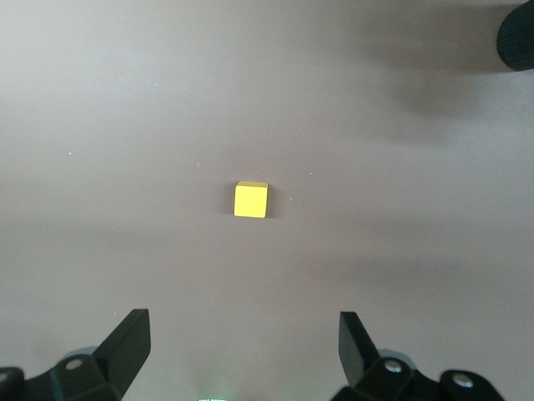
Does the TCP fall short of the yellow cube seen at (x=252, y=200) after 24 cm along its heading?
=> yes
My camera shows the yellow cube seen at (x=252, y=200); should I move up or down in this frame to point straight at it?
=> up
